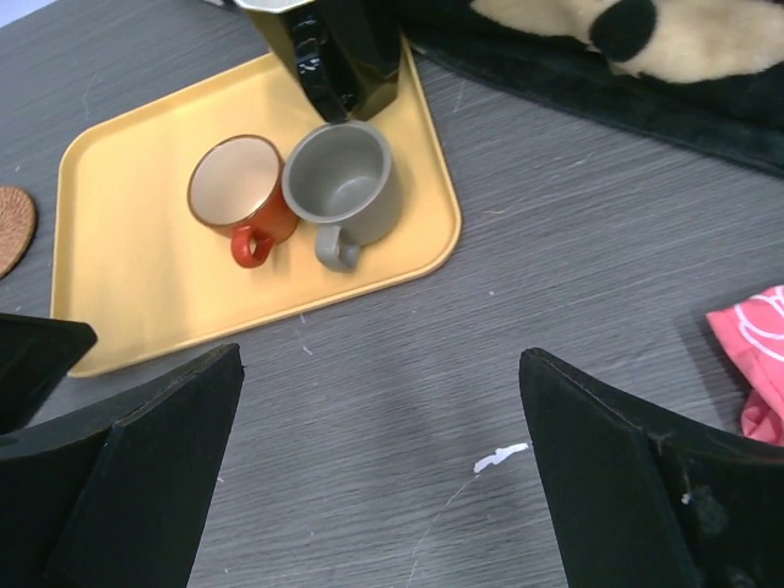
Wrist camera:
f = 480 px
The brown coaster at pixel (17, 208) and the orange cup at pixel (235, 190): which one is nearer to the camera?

the orange cup

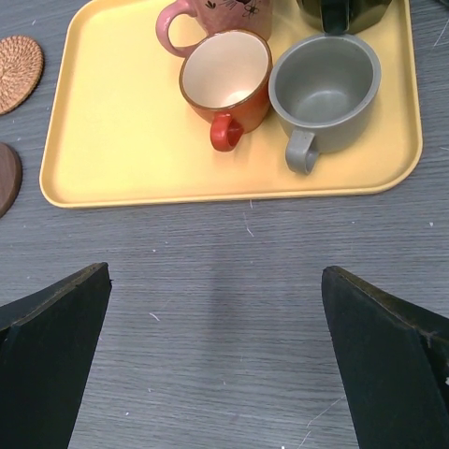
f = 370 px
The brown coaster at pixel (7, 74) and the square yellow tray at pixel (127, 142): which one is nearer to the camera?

the square yellow tray

